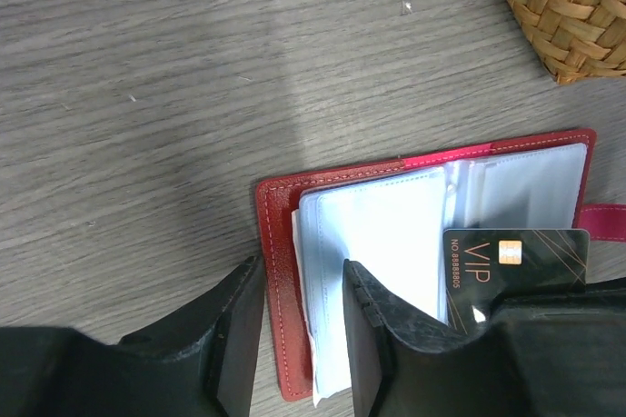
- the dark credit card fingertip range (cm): 8.8
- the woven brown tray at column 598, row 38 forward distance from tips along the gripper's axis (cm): 4.3
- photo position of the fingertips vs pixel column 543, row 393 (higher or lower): higher
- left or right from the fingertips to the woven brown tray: right
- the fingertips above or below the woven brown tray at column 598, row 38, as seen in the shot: below
